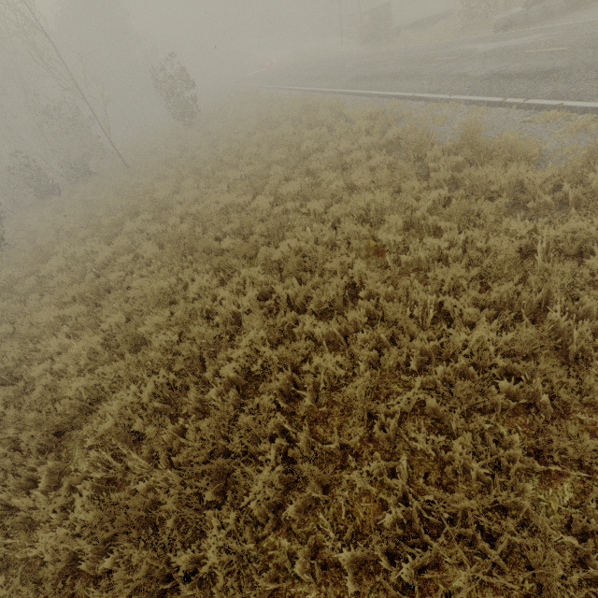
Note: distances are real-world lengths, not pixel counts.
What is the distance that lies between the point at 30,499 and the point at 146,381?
6.62 feet

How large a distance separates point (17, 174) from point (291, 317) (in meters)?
25.2

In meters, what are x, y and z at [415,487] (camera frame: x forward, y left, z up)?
(3.07, -1.19, -1.93)

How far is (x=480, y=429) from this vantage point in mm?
3209

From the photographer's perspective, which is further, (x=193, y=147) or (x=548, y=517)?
(x=193, y=147)

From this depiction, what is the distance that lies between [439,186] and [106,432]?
26.2 feet

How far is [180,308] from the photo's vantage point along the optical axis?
20.6 feet

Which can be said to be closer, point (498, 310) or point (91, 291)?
point (498, 310)

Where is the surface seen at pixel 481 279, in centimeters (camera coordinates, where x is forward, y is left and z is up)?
(471, -288, 30)

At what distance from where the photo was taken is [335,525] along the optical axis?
305 cm

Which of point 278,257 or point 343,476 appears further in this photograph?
point 278,257

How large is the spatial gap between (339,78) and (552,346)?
2203 cm

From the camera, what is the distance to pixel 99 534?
340 cm

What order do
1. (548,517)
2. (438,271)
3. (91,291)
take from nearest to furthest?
(548,517) → (438,271) → (91,291)

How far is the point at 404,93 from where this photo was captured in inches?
489

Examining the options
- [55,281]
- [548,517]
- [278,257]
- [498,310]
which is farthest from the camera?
[55,281]

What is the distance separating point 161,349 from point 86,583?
2964 mm

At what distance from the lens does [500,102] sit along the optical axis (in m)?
8.70

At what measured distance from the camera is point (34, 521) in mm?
4133

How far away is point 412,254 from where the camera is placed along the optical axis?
17.1 feet

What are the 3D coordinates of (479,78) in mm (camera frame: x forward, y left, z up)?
(10555, -6382, 7801)
